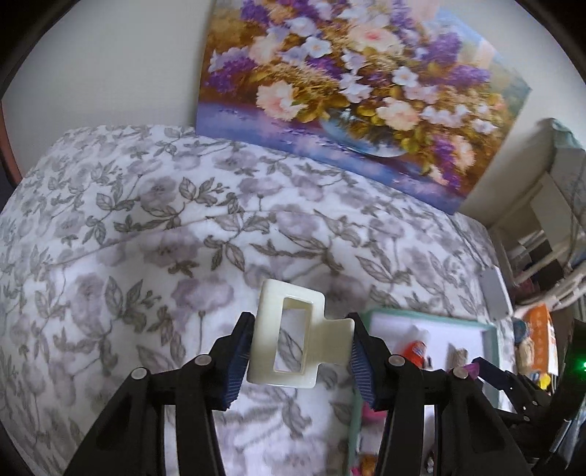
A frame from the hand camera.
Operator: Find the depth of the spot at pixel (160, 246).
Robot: 0.236 m
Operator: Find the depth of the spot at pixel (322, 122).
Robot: 0.331 m
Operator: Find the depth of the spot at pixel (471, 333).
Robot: 0.285 m
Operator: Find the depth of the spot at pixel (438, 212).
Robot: 0.421 m
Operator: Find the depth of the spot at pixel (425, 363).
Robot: 0.231 m
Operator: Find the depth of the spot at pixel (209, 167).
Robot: 0.320 m
